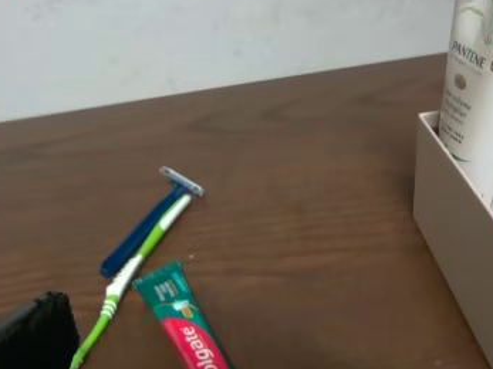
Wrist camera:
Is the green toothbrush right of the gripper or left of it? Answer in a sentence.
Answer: In this image, the green toothbrush sits on the gripper's left.
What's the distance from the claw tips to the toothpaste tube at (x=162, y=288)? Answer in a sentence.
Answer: Measured from the fingertips, the toothpaste tube at (x=162, y=288) is 24.0 cm away.
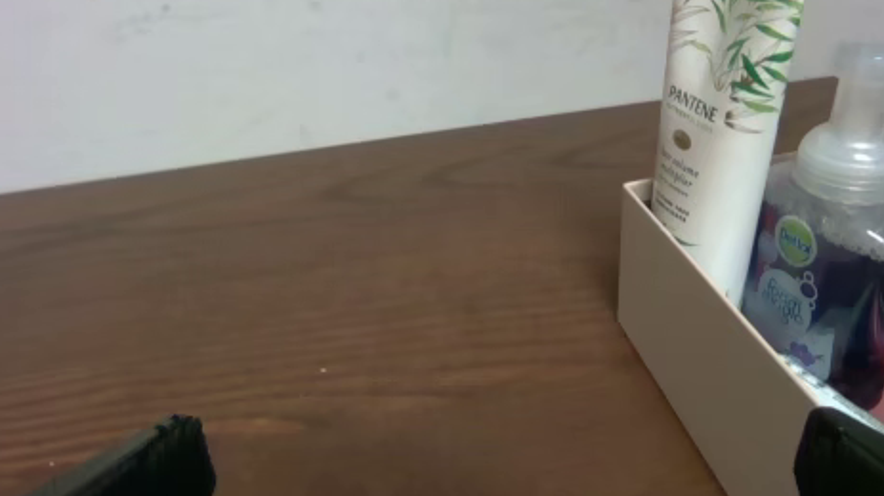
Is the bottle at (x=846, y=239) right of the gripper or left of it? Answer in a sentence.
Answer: In this image, the bottle at (x=846, y=239) sits on the gripper's right.
